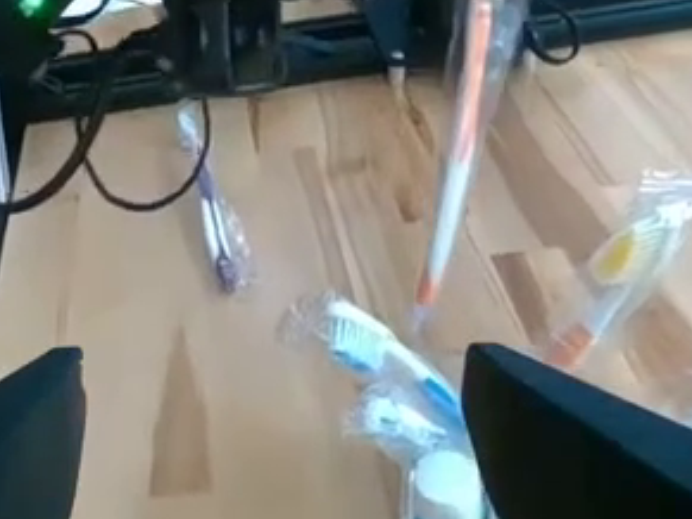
Q1. Hey, which is nearer the camera, point x=529, y=360 or point x=265, y=289?
A1. point x=529, y=360

Q2. depth from camera for point x=395, y=58
A2. 624 millimetres

Q3. Which has the lower depth value, point x=407, y=320 or point x=362, y=153?
A3. point x=407, y=320

Q4. From this vantage point, how far off is point x=621, y=313?
A4. 464 millimetres

Q5. I'm checking: point x=536, y=341 further than 1000 millimetres from the camera? Return a boolean.
A5. false

Q6. what is distance between point x=407, y=320 and point x=621, y=313
A6. 118 millimetres

Q7. Judging from the image, how far is point x=265, y=289 from point x=536, y=341?
A7. 158 millimetres

